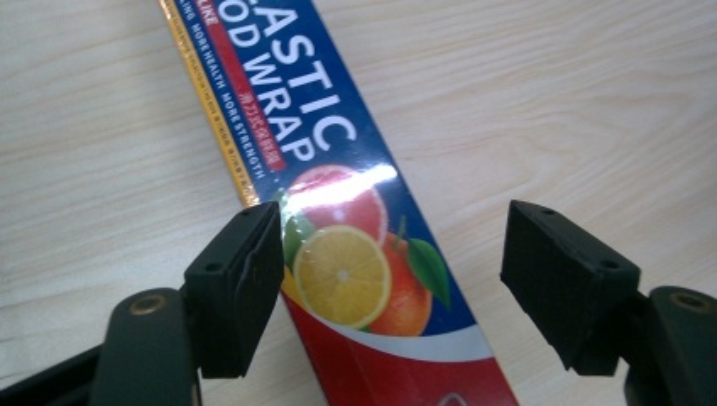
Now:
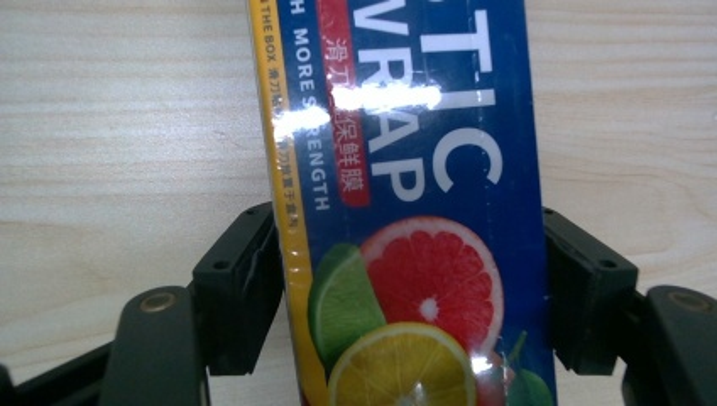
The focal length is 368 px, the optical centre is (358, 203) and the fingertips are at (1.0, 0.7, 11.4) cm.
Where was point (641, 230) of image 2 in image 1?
[507, 172]
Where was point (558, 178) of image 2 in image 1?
[436, 154]
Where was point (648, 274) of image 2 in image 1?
[526, 199]
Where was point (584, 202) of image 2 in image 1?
[460, 165]
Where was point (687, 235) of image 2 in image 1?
[539, 166]
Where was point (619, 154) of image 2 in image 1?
[470, 128]
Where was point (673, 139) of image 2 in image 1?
[501, 109]
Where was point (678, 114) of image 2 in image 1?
[497, 94]
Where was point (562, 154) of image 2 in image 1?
[432, 139]
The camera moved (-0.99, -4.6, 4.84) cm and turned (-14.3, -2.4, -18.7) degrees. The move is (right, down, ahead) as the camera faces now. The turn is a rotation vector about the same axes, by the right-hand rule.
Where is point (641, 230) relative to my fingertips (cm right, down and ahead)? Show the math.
In image 1: (507, 172)
Lens distortion: small
Corrected for the turn = (507, 172) rotated by (14.3, 2.4, 18.7) degrees = (549, 132)
Shift in y = 132 - 230 = -98 px
Pixels from centre = 132 - 203 = -71 px
Depth = (focal length * move down - pixels from centre * move ahead) / shift = (368 * (-4.6) - (-71) * 4.84) / (-98) = (-1692.8 - (-343.64)) / (-98) = -1349.16 / (-98) = 13.8 cm
Right of the camera = (x - centre x) * depth / focal length = (641 - 358) * 13.8 / 368 = 10.6 cm
Down from the camera = (y - centre y) * depth / focal length = (230 - 203) * 13.8 / 368 = 1.0 cm
Offset = (right, down, depth) - fingertips = (10.6, 1.0, 13.8) - (1.0, 0.7, 11.4) = (9.6, 0.3, 2.4) cm
Would the fingertips close on that exact spot? no
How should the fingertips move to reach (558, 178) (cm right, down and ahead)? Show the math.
In image 1: (436, 154)
Lens distortion: small
Corrected for the turn = (436, 154) rotated by (14.3, 2.4, 18.7) degrees = (485, 89)
Shift in y = 89 - 178 = -89 px
Pixels from centre = 89 - 203 = -114 px
Depth = (focal length * move down - pixels from centre * move ahead) / shift = (368 * (-4.6) - (-114) * 4.84) / (-89) = (-1692.8 - (-551.76)) / (-89) = -1141.04 / (-89) = 12.8 cm
Right of the camera = (x - centre x) * depth / focal length = (558 - 358) * 12.8 / 368 = 7.0 cm
Down from the camera = (y - centre y) * depth / focal length = (178 - 203) * 12.8 / 368 = -0.9 cm
Offset = (right, down, depth) - fingertips = (7.0, -0.9, 12.8) - (1.0, 0.7, 11.4) = (6.0, -1.6, 1.4) cm
Would the fingertips close on that exact spot? no
